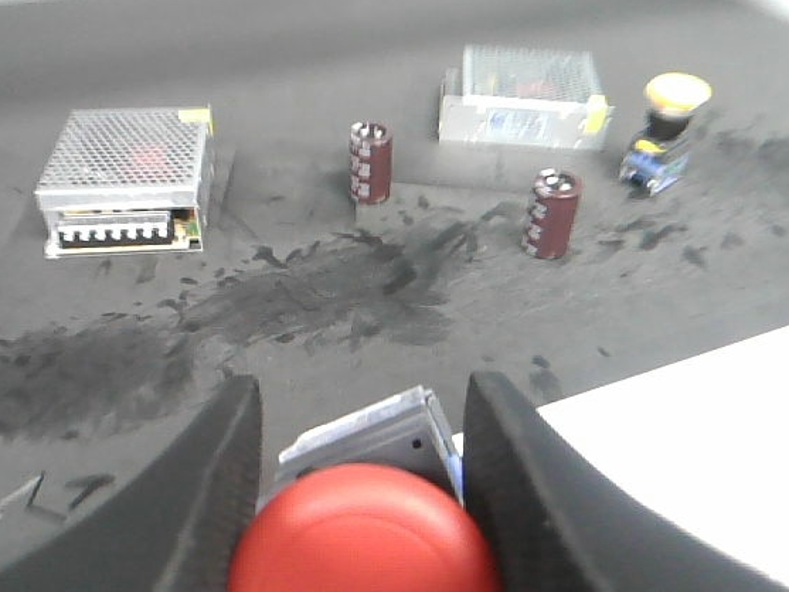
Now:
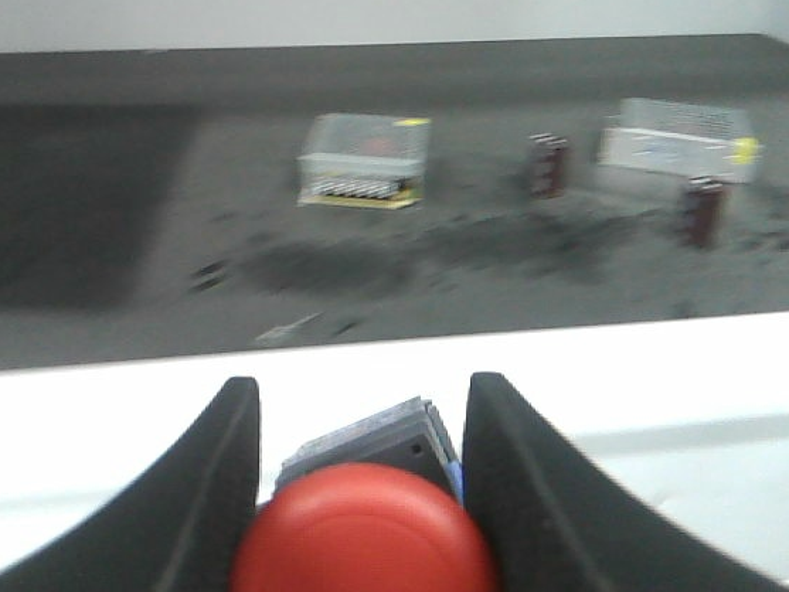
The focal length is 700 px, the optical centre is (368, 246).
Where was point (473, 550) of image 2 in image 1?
on the gripper
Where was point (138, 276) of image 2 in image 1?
out of view
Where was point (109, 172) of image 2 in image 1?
out of view
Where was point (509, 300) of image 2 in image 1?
[322, 393]
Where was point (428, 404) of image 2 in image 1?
moved
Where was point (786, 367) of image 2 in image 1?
[671, 476]
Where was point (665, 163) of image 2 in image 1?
[508, 136]
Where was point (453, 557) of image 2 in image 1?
moved
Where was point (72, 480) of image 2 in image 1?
out of view
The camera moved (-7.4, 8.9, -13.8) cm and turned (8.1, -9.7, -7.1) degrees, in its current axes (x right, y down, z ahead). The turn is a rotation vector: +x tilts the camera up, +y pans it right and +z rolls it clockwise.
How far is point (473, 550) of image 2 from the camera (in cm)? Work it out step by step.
Match in image 1: it moves with the camera, so can't triangulate
Estimated depth ≈ 10.1 cm
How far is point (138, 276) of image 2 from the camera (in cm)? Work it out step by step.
Match in image 1: out of view, so can't triangulate
Estimated depth ≈ 50.4 cm
